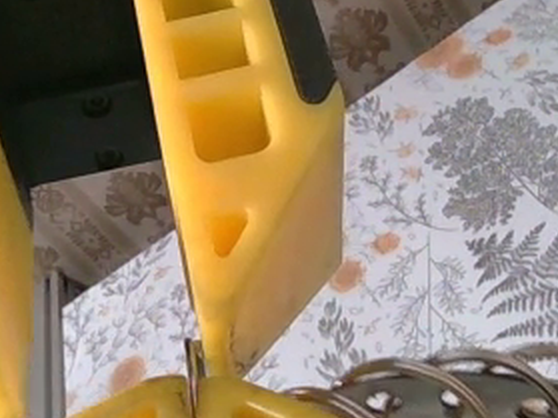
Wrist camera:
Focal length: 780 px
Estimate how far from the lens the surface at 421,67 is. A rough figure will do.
29in.
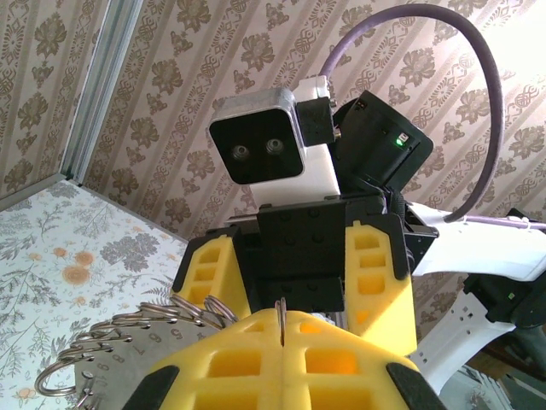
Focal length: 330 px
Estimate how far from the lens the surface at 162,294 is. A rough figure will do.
24in.
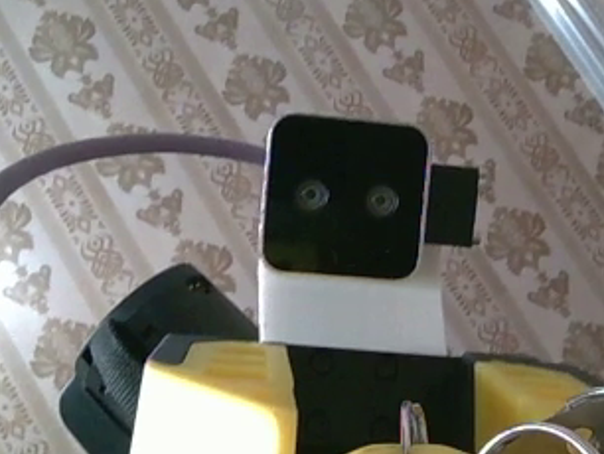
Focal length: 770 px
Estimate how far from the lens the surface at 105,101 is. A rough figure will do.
31in.
